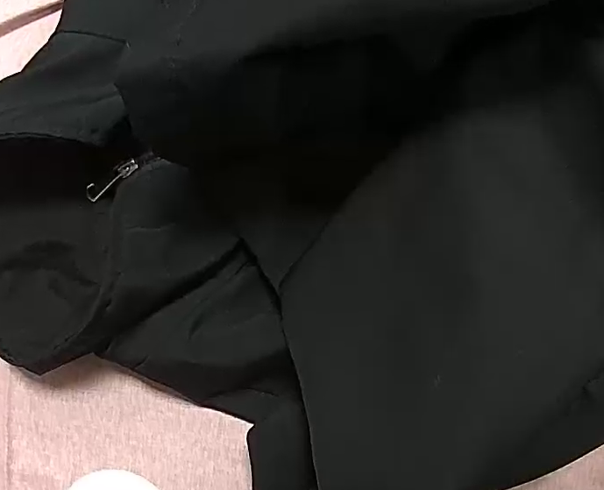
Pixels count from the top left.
<question>Does the spot at column 525, row 287 appear closer to the camera than the spot at column 18, row 348 in this picture? Reply YES or NO.</question>
<answer>YES</answer>
<question>What's the distance between the spot at column 525, row 287 and the spot at column 444, row 121?</question>
<answer>Just about 87 mm.</answer>
<question>From the camera, how far is the spot at column 444, row 121?</question>
<answer>Around 255 mm.</answer>
<question>Estimate how far from the lens the spot at column 415, row 129 is.</question>
<answer>Close to 263 mm.</answer>
<question>The spot at column 266, row 202 vs the spot at column 366, row 319: is the first one nearer the camera? Reply YES or NO.</question>
<answer>NO</answer>
<question>How far back from the lens is the spot at column 366, row 288?</question>
<answer>I'd estimate 250 mm.</answer>
<question>What is the Euclidean distance between the spot at column 366, row 288 and the spot at column 415, row 129?</question>
<answer>Somewhere around 84 mm.</answer>
